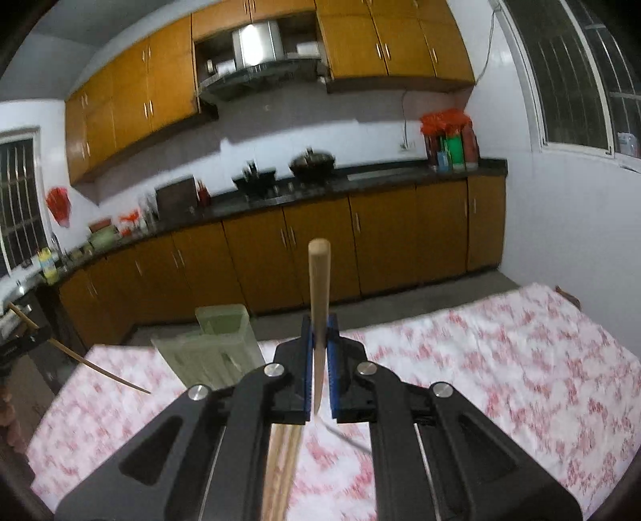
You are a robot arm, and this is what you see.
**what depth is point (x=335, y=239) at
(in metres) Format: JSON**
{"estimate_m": 1.456}

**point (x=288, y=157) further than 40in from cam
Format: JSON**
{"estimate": true}

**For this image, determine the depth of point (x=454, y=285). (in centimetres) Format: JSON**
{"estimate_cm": 157.5}

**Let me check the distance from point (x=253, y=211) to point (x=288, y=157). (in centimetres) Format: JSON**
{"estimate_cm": 68.0}

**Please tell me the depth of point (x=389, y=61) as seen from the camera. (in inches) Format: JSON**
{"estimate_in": 47.3}

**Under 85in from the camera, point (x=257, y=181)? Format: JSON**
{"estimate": true}

